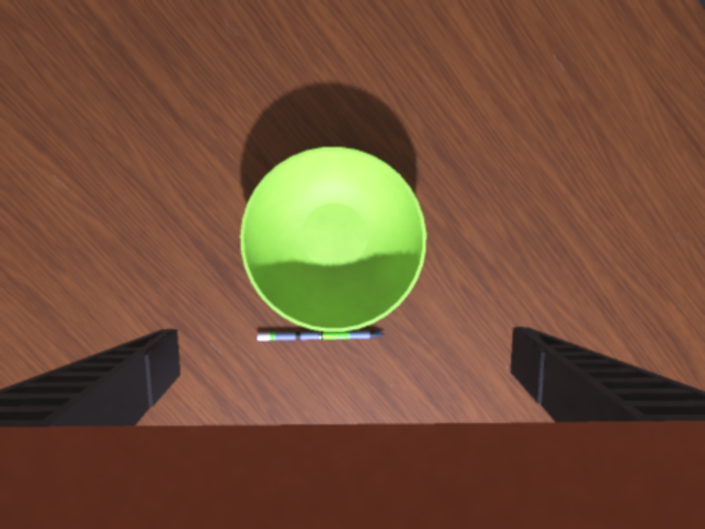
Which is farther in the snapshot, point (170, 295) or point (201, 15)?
point (170, 295)

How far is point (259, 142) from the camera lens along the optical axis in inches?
18.52

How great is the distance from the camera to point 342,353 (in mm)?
512

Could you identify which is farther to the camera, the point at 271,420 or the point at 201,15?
the point at 271,420

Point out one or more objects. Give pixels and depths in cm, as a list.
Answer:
- pen (317, 335): 49.9 cm
- bowl (333, 239): 48.5 cm

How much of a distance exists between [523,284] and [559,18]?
277mm

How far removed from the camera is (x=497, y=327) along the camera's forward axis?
1.678ft

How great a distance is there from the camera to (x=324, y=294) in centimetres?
48.3

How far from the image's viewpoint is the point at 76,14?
1.461 ft

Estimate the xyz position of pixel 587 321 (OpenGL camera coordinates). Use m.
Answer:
(0.268, -0.065, -0.513)

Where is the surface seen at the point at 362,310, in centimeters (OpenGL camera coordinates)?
(1.1, -4.8, -46.5)

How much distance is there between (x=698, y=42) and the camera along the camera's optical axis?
0.466 metres

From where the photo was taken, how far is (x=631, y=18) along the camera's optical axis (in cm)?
46.0

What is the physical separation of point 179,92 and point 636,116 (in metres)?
0.478

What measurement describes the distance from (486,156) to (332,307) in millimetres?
230

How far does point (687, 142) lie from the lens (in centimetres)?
48.3

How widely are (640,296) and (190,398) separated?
0.525 m

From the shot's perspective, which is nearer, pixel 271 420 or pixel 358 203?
pixel 358 203
